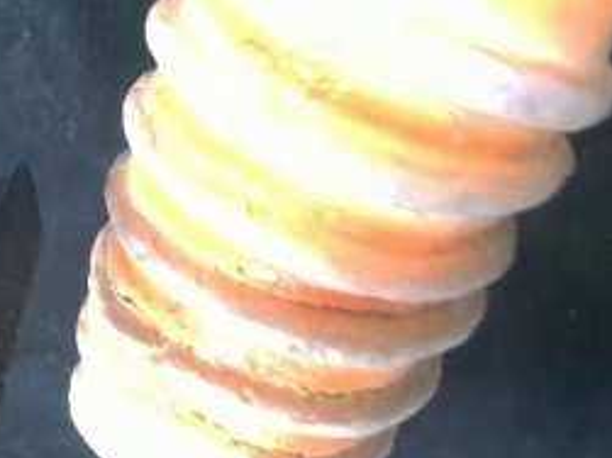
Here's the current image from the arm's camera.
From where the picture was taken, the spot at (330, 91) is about 9 cm away.
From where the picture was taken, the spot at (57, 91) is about 13 cm away.
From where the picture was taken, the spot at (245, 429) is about 11 cm away.
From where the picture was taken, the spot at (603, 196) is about 14 cm away.
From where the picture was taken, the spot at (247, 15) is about 9 cm away.
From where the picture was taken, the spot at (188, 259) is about 10 cm away.
